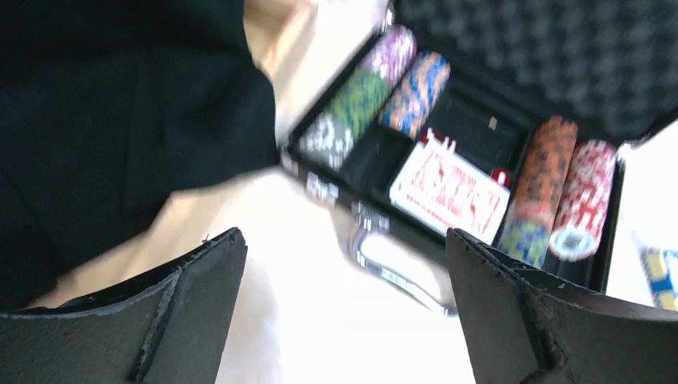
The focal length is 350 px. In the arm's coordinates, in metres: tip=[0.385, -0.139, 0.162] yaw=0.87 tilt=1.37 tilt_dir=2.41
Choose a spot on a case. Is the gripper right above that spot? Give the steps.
Case: at (572, 59)
Going straight down, the gripper lands at: (316, 301)
Error right in the picture ≈ 0.233 m
Error up in the picture ≈ 0.219 m
Picture right, in the arm's axes = (cos(yaw), sin(yaw)) = (cos(0.87), sin(0.87)) = (0.645, 0.764)
Picture up, in the arm's axes = (-sin(yaw), cos(yaw)) = (-0.764, 0.645)
Move = error right × picture right + error up × picture up = 0.233 × (0.645, 0.764) + 0.219 × (-0.764, 0.645) = (-0.017, 0.319) m
Goal = tip + move = (0.385, -0.139) + (-0.017, 0.319) = (0.368, 0.180) m
Length of the move = √((-0.017)² + 0.319²) = 0.319 m
Lined up (within 0.02 m)? 0.319 ≥ 0.02, so no
